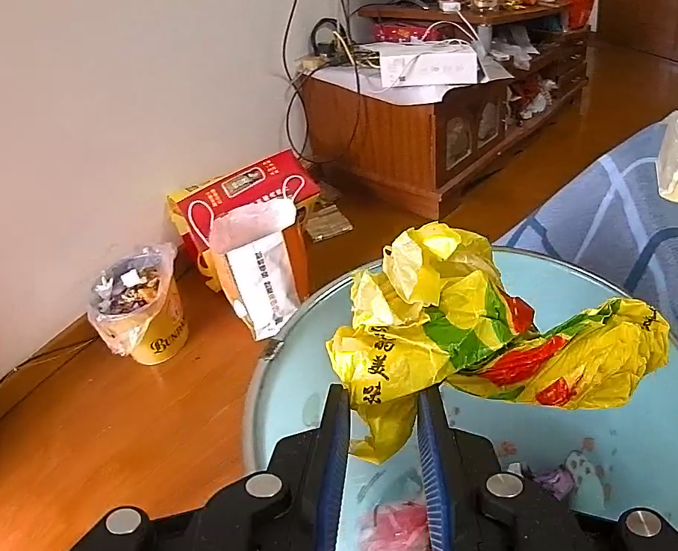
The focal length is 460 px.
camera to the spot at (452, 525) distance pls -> 67 mm
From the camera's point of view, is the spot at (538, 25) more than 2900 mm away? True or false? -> false
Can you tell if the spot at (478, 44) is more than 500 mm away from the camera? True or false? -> true
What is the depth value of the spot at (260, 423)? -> 196 mm
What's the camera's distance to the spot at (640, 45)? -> 2907 mm
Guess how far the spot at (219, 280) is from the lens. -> 1013 mm
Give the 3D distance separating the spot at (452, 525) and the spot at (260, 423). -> 141 mm
